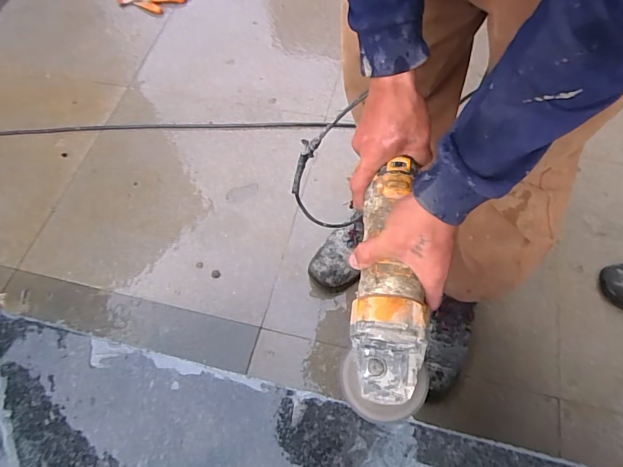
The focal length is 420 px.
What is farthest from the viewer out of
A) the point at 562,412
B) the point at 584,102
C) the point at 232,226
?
the point at 232,226

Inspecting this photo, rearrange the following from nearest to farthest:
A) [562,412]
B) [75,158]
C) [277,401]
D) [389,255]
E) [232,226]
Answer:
[389,255]
[277,401]
[562,412]
[232,226]
[75,158]

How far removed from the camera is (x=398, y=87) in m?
0.407

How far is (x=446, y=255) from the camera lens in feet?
1.271

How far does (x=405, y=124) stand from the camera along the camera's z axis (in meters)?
0.415

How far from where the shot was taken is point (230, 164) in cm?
107.3

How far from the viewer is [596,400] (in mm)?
786

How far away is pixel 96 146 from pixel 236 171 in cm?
41.0

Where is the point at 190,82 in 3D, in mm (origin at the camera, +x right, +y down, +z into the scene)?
(-350, -436, 1219)

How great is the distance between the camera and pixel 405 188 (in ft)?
1.386

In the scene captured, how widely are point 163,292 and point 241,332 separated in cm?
20.4

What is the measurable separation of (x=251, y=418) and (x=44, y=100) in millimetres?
1190

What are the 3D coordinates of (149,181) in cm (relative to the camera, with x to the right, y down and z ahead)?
(-41.8, -13.4, 109.4)

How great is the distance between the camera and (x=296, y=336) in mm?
881

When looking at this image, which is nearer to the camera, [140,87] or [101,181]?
[101,181]

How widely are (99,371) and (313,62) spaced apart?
3.436 feet

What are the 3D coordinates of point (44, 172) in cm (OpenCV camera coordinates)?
(-69.6, -16.0, 110.8)

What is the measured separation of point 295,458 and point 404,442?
0.110m

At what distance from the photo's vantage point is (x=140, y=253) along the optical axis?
1.003 metres

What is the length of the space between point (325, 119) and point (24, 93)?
86.8 centimetres

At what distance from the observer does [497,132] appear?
1.082 feet

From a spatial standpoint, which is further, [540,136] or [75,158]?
[75,158]

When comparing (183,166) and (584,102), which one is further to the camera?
(183,166)
